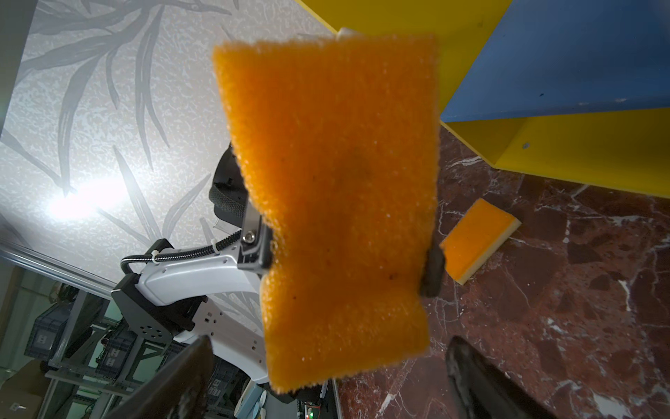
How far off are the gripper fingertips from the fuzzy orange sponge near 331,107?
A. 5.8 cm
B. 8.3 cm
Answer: B
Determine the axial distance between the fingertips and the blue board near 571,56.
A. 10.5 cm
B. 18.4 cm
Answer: B
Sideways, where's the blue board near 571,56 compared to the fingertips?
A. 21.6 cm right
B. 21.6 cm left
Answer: A
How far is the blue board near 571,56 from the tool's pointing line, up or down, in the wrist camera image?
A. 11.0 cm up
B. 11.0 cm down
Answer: A
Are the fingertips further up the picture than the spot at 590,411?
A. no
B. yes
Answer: B
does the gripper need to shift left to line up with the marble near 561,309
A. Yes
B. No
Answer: B
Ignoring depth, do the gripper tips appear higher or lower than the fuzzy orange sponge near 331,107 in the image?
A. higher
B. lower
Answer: B
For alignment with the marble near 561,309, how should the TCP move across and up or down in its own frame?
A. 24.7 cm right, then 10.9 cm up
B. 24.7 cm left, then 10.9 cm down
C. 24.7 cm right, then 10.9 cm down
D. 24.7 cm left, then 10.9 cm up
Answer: C
